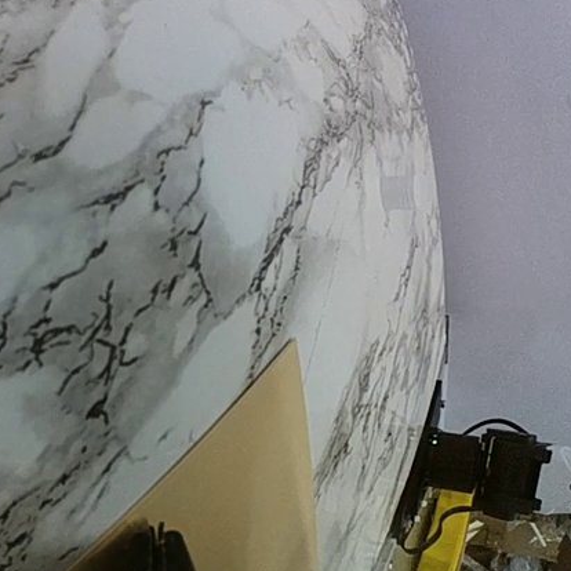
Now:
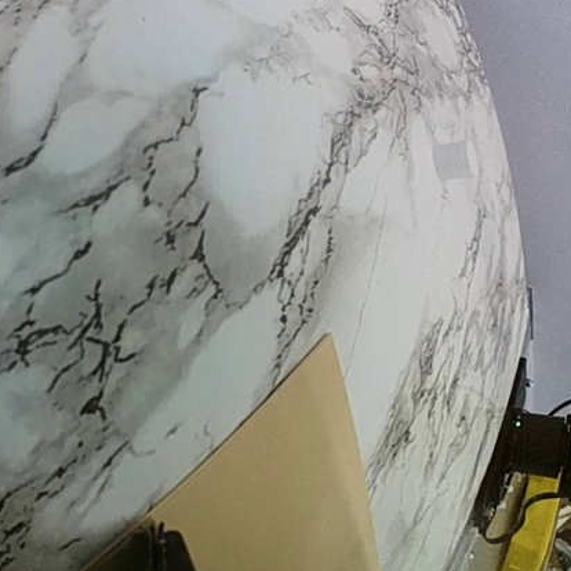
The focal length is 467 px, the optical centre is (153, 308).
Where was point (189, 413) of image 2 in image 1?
[178, 419]
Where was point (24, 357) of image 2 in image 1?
[38, 357]
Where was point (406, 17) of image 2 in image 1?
[368, 54]
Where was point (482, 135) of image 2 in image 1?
[419, 170]
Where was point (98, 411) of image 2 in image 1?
[102, 415]
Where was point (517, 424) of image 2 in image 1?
[434, 442]
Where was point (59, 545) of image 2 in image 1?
[58, 555]
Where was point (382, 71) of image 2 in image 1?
[347, 103]
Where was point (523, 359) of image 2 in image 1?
[439, 381]
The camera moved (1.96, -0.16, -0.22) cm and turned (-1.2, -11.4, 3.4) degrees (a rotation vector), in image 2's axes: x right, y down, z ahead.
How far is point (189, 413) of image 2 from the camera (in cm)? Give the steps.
Same point in image 1: (178, 419)
Lens distortion: small
Without the rotation = (178, 419) rotated by (1.2, 11.4, -3.4) degrees = (280, 408)
Shift in x = 280 − 189 = 91 px
Pixels from centre = 280 − 153 = 127 px
Depth = (focal length × move right − pixels from centre × move ahead) ÷ shift = (467 × 1.96 − 127 × (-0.22)) ÷ 91 = (915.32 − (-27.94)) ÷ 91 = 943.26 ÷ 91 = 10.4 cm
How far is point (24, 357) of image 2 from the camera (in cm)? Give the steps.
Same point in image 1: (38, 357)
Lens distortion: small
Without the rotation = (38, 357) rotated by (1.2, 11.4, -3.4) degrees = (136, 350)
Shift in x = 136 − 24 = 112 px
Pixels from centre = 136 − 153 = -17 px
Depth = (focal length × move right − pixels from centre × move ahead) ÷ shift = (467 × 1.96 − (-17) × (-0.22)) ÷ 112 = (915.32 − 3.74) ÷ 112 = 911.58 ÷ 112 = 8.1 cm
